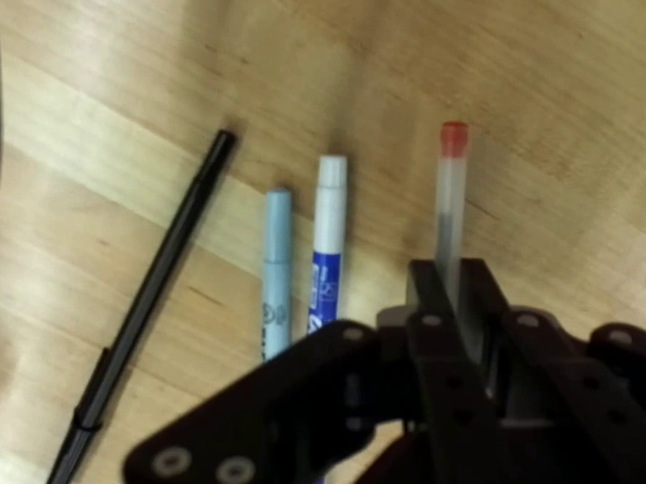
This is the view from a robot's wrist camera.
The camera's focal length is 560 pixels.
Prompt: Give a pixel on a light teal pen, and its distance along the optical axis in centimeters. Answer in JSON.
Response: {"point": [277, 271], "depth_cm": 18.1}

Prompt: What distance separates the spot at pixel (615,385) from the camera? Answer in centimeters. Answer in JSON.
Response: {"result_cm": 9.5}

Prompt: From where this photo was taken, how far away is the black pen near (146,301)? Answer in centimeters. Answer in JSON.
Response: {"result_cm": 18.9}

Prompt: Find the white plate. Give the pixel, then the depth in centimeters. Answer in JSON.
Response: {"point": null, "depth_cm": null}

Prompt: Depth to the blue-and-white marker, please. Answer in centimeters. Answer in JSON.
Response: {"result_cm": 17.6}

